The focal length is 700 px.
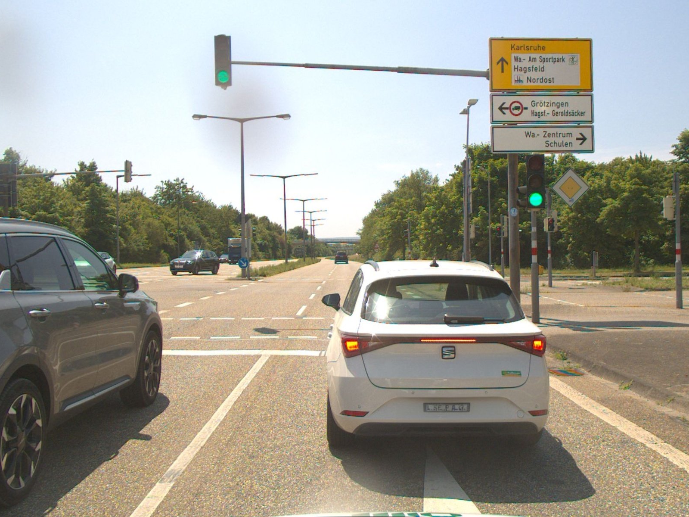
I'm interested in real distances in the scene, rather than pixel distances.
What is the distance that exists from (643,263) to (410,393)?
5732cm

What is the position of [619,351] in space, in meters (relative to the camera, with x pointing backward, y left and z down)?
(-9.75, -3.91, 1.26)

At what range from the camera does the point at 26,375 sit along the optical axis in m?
4.63

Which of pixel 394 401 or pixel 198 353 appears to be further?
pixel 198 353

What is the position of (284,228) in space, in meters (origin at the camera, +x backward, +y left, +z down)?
(-70.05, 5.99, -2.86)

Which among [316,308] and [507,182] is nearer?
[316,308]

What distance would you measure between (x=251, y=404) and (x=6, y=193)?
3844cm

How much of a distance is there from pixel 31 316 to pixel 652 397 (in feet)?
19.6

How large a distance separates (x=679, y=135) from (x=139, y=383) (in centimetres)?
5918

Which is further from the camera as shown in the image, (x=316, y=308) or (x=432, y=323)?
(x=316, y=308)

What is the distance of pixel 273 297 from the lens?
938 inches

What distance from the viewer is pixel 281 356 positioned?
10.4m

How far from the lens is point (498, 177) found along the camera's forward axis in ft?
200

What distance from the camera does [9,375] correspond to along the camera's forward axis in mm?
4083

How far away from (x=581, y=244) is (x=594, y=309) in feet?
139

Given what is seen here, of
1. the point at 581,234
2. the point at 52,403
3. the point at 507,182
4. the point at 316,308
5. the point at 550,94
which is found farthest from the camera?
the point at 507,182

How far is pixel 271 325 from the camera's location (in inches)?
579

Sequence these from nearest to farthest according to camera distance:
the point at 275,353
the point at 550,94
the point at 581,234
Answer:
the point at 275,353 < the point at 550,94 < the point at 581,234

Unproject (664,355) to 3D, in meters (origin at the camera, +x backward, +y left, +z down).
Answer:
(-9.24, -4.31, 1.25)

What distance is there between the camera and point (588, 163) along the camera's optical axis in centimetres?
6568

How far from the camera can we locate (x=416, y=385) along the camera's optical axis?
4.70m

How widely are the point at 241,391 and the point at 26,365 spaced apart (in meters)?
3.56

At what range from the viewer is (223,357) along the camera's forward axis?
10.2m
